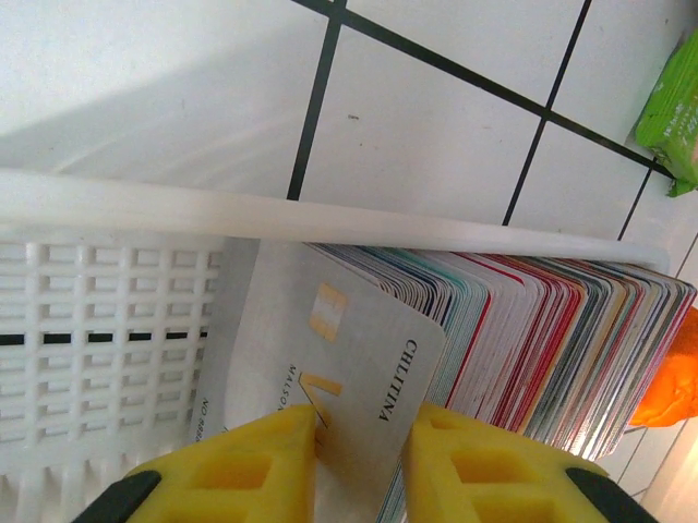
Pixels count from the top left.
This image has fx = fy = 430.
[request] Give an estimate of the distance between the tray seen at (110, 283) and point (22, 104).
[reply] 4.5 cm
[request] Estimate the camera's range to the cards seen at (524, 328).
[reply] 11.5 cm
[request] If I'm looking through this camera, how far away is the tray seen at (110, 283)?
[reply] 11.1 cm
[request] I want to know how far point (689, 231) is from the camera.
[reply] 28.0 cm
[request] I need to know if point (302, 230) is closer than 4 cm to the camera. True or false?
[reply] false
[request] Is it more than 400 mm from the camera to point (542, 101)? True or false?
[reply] false
